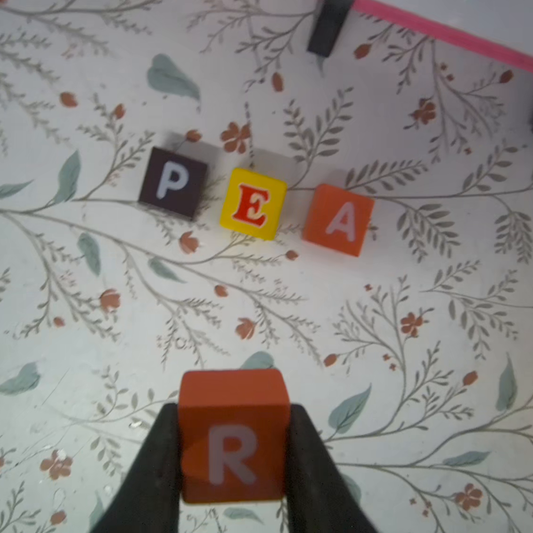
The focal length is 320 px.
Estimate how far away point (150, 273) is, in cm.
17.9
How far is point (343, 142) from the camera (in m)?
0.18
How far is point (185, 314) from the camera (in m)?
0.18
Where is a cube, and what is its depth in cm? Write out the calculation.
Location: (339, 213)
Edges: (309, 210), (367, 228)
Size in pixels = sqrt((367 - 309)^2 + (228 - 210)^2) = 61 px
Physical size: about 3.2 cm
Distance = focal length * physical size / size in pixels = 320 * 3.2 / 61 = 16.8 cm
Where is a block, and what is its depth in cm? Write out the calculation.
Location: (233, 404)
Edges: (180, 437), (286, 434)
Size in pixels = sqrt((286 - 180)^2 + (437 - 434)^2) = 106 px
Physical size: about 2.8 cm
Distance = focal length * physical size / size in pixels = 320 * 2.8 / 106 = 8.5 cm
